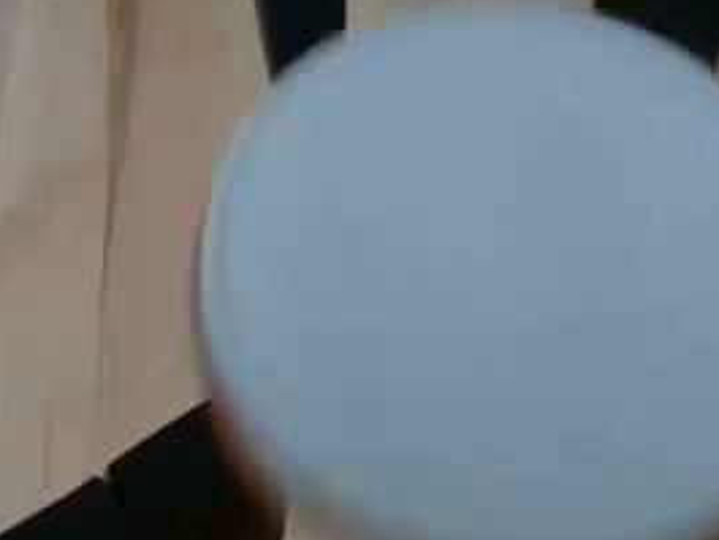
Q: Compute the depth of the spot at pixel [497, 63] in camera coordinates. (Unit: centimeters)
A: 7.6 centimeters.
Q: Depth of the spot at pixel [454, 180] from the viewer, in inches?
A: 2.8 inches.
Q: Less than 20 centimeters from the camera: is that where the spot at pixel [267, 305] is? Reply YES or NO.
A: YES.
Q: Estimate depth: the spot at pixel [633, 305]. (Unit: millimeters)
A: 67 millimeters.
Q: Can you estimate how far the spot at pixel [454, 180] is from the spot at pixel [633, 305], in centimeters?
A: 1.7 centimeters.
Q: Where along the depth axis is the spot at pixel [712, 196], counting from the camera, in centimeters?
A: 7.0 centimeters.
